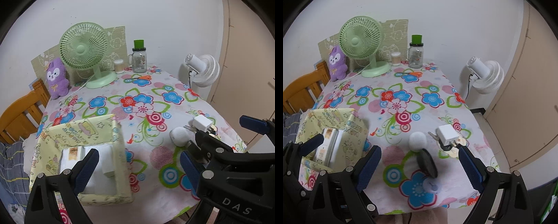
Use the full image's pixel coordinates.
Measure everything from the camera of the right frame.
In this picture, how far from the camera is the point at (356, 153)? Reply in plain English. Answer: By my estimate, the point at (356, 153) is 0.200 meters from the camera.
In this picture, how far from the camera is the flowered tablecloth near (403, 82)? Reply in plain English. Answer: By my estimate, the flowered tablecloth near (403, 82) is 0.439 meters from the camera.
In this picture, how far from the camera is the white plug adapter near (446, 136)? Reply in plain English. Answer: By my estimate, the white plug adapter near (446, 136) is 0.239 meters from the camera.
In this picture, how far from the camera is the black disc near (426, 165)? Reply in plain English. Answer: By my estimate, the black disc near (426, 165) is 0.191 meters from the camera.
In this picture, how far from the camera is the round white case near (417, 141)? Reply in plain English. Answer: By my estimate, the round white case near (417, 141) is 0.251 meters from the camera.
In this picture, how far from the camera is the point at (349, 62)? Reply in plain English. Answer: By my estimate, the point at (349, 62) is 0.502 meters from the camera.
